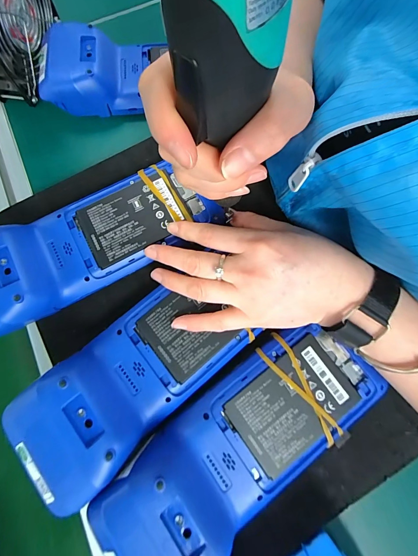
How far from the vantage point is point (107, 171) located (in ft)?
0.875

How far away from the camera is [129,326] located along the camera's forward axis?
240mm

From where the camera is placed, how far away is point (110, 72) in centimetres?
24.7

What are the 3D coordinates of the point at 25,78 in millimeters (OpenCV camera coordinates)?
(-186, -202, 244)

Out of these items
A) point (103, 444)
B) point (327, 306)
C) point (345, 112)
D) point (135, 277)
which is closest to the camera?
point (345, 112)

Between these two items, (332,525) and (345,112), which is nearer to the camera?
(345,112)

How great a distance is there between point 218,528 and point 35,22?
44.4 centimetres

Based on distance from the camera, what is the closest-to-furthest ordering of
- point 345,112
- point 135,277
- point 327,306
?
1. point 345,112
2. point 327,306
3. point 135,277

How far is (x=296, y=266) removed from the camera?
0.678 feet

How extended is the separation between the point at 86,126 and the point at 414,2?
10.98 inches

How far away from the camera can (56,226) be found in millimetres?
237

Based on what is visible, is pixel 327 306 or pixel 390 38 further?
pixel 327 306

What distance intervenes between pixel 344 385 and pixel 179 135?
0.750ft

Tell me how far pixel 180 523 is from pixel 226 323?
0.121 m

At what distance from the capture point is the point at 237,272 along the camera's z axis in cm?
21.1

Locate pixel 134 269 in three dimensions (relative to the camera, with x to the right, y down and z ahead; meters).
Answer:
(-0.067, -0.012, 0.252)

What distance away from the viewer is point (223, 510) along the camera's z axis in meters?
0.228

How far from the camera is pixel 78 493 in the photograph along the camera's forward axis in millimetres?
201

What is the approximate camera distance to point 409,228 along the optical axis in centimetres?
14.6

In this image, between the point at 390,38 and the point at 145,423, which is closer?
the point at 390,38

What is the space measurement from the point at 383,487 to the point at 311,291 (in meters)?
0.167

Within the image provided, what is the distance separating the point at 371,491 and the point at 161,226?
0.260 m

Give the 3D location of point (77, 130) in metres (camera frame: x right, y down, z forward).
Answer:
(-0.144, -0.164, 0.280)
